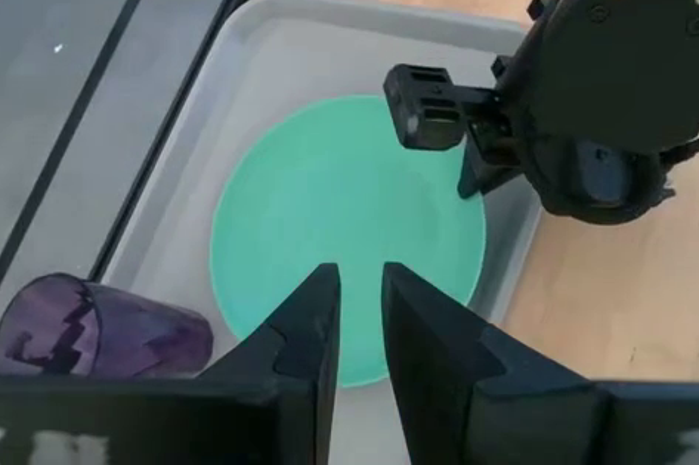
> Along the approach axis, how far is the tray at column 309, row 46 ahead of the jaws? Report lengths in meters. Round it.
~0.43 metres
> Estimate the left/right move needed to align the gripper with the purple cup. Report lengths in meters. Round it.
left 0.18 metres
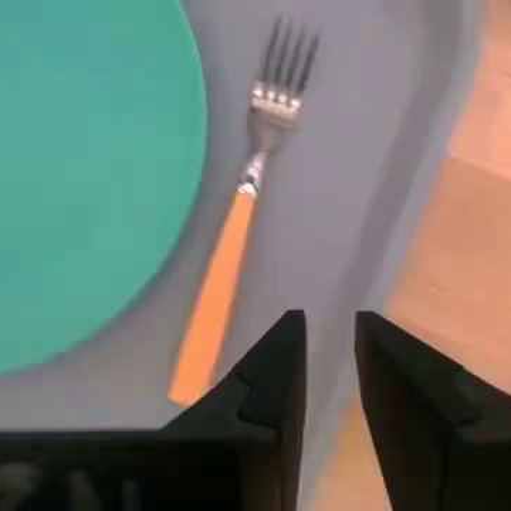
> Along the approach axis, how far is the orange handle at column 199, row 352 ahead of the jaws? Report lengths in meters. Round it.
~0.11 metres
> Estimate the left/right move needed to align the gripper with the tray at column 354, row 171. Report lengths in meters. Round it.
right 0.02 metres
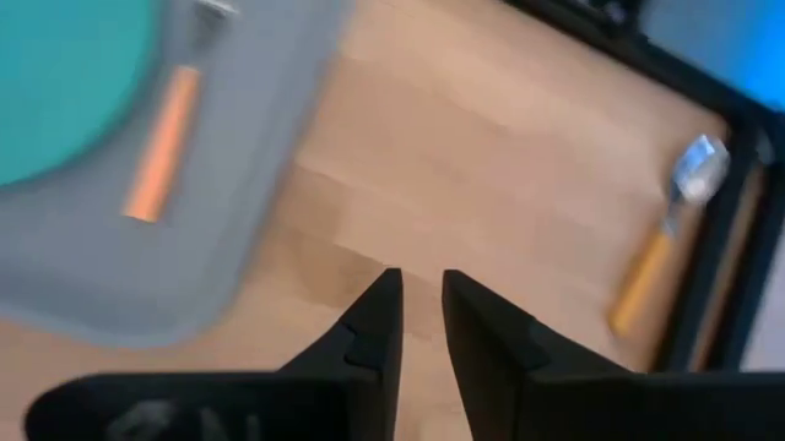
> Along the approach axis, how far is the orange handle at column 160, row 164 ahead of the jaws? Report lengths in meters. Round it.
~0.18 metres
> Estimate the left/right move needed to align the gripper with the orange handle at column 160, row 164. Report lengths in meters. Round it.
left 0.18 metres
